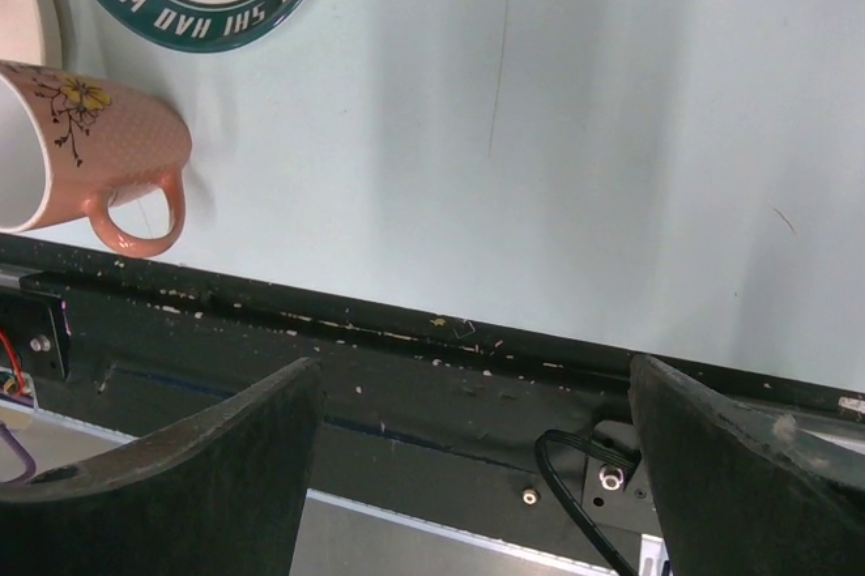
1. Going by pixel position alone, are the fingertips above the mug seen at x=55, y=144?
no
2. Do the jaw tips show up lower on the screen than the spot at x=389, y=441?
no
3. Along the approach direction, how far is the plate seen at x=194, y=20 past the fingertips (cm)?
23.7 centimeters
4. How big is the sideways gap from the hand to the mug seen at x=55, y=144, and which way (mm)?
197 millimeters left
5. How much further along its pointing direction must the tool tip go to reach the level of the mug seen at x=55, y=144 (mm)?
140 millimeters
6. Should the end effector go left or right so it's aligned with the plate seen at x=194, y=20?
left
